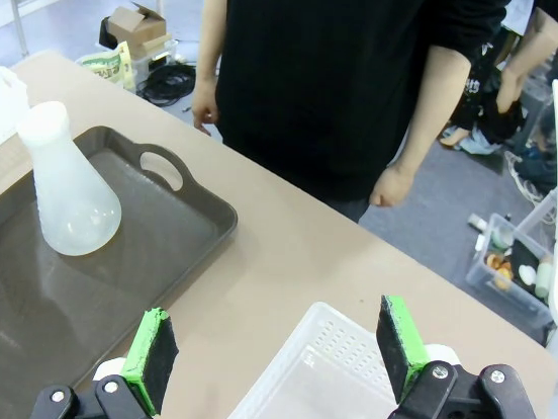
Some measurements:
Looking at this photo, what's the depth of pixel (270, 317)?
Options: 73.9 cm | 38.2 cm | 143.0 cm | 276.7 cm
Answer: 38.2 cm
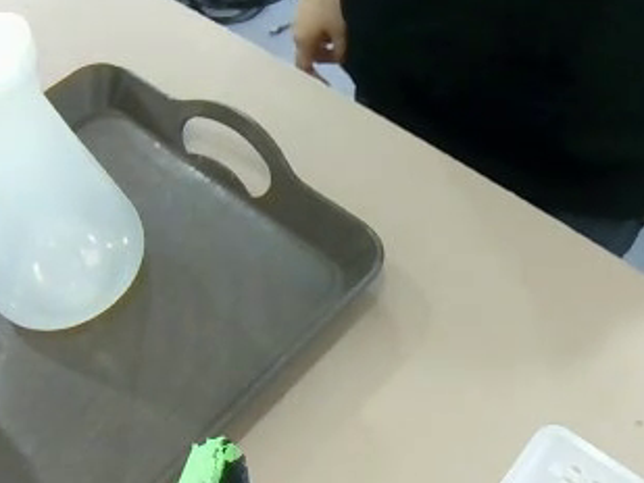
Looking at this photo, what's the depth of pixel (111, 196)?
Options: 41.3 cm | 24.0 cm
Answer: 41.3 cm
